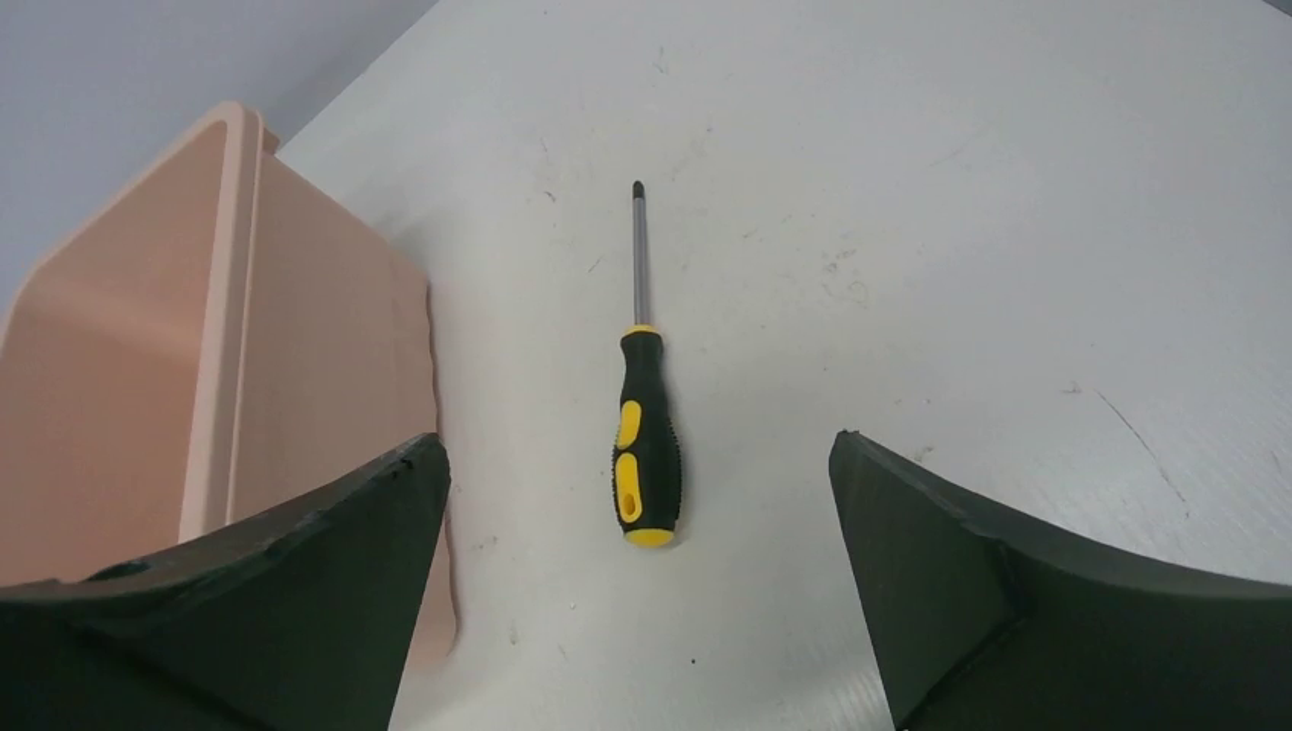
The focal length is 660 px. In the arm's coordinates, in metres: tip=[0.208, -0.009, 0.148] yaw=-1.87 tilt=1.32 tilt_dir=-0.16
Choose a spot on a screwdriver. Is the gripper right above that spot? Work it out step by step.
Screwdriver: pixel (643, 442)
Spot straight below the gripper: (803, 535)
Gap right in the image ≈ -0.057 m
Gap up in the image ≈ 0.040 m
Image right, in the arm's axes = (cos(yaw), sin(yaw)) = (cos(-1.87), sin(-1.87)) = (-0.295, -0.956)
Image up, in the arm's axes = (-sin(yaw), cos(yaw)) = (0.956, -0.295)
Move = gap right × image right + gap up × image up = -0.057 × (-0.295, -0.956) + 0.040 × (0.956, -0.295) = (0.055, 0.043) m
Goal = tip + move = (0.208, -0.009) + (0.055, 0.043) = (0.263, 0.034) m
Distance to move = √(0.055² + 0.043²) = 0.070 m
Lined up (within 0.02 m)? 0.070 ≥ 0.02, so no
